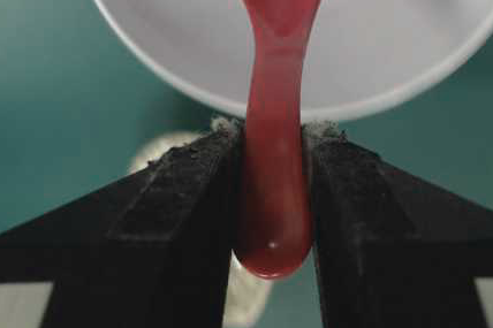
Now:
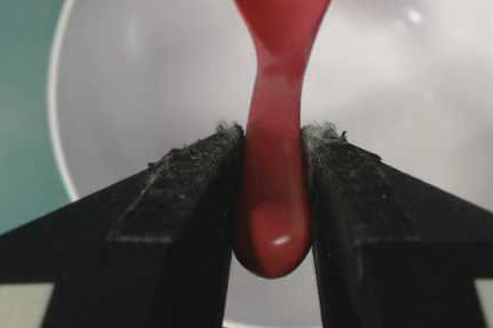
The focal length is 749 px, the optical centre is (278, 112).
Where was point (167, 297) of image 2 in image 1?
on the gripper
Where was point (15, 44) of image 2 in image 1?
out of view
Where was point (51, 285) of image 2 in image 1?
on the gripper
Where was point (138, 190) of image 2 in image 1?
on the gripper
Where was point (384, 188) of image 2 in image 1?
on the gripper
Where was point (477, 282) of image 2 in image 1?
on the gripper
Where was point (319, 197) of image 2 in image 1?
on the gripper
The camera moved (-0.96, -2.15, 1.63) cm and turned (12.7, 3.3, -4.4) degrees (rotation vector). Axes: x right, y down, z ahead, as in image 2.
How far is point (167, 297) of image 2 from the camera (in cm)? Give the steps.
Match in image 1: it moves with the camera, so can't triangulate
Depth by eye ≈ 8.4 cm
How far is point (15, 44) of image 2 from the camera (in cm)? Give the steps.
Match in image 1: out of view, so can't triangulate
Depth by eye ≈ 32.0 cm
